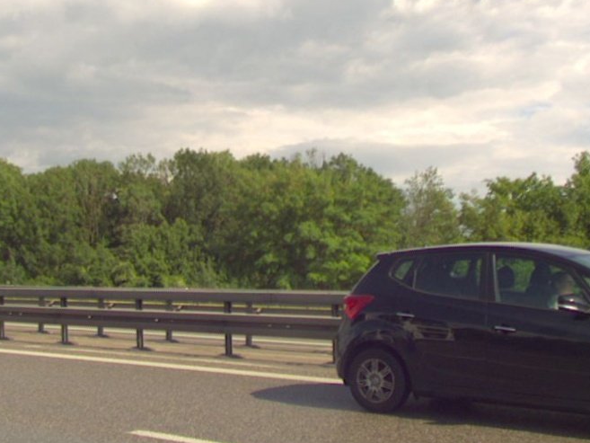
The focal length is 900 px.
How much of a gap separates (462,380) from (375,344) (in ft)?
3.18

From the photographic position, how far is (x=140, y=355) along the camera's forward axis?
14.3 metres

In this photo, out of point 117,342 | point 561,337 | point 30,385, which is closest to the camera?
point 561,337

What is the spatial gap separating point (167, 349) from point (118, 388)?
5498 mm

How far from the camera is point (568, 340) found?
25.1 ft

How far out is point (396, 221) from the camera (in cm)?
5408

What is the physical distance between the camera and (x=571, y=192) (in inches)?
2236

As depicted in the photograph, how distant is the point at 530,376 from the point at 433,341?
92 cm

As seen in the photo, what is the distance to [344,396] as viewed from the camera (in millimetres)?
8892

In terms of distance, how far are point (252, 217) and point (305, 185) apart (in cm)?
495

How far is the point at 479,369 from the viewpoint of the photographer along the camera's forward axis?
803cm

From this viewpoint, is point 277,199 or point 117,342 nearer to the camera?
point 117,342

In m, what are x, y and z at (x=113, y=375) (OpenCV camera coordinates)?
(-2.39, 1.96, 11.53)

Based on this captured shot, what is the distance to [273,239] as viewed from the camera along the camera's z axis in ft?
168

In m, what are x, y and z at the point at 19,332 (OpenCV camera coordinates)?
(-6.41, 2.51, 20.20)

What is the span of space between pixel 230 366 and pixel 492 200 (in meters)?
50.1

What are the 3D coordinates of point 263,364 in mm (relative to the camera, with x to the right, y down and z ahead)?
(-478, 2026, 13017)

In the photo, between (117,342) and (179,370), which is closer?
(179,370)

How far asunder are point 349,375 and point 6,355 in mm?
7746

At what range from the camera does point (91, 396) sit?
9.58 m

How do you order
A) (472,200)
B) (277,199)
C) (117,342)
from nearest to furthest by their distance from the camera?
(117,342), (277,199), (472,200)

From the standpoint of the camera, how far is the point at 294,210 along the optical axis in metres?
49.6

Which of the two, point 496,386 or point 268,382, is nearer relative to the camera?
point 496,386
